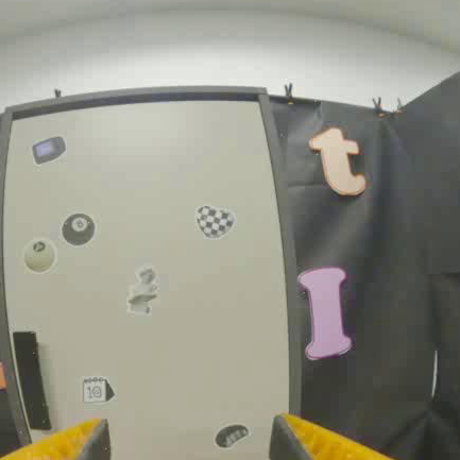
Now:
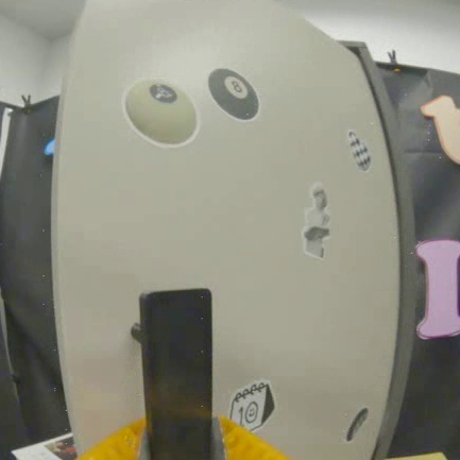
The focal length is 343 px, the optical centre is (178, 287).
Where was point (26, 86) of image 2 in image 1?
out of view
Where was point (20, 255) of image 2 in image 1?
out of view
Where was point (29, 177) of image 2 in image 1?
out of view
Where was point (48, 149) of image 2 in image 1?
out of view
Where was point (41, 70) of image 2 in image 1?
out of view
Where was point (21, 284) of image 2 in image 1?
out of view
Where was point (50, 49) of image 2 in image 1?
out of view
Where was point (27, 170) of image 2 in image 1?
out of view
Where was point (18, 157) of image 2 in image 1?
out of view
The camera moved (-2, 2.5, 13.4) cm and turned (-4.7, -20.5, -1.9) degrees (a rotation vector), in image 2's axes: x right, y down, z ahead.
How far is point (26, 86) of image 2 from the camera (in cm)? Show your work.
In image 1: out of view, so can't triangulate
Estimated depth ≈ 138.1 cm
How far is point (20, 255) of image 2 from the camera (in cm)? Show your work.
In image 1: out of view, so can't triangulate
Estimated depth ≈ 114.4 cm
